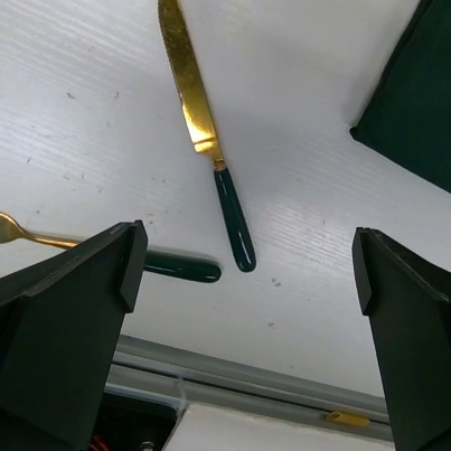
Looking at the image, how far left or right of the fingertips is the fork handle near (190,269)?
Answer: Close to 4.5 cm to the left.
Say whether the arm needs to shift left or right to align with the knife near (178,45).
Answer: Left for the knife near (178,45).
Quick check: fingertips to the knife near (178,45), along the approach axis, how far?
Answer: Approx. 13.8 cm.
Report the distance the fork handle near (190,269) lies ahead of the fingertips along the gripper's heading.
Answer: Estimated 6.7 cm.
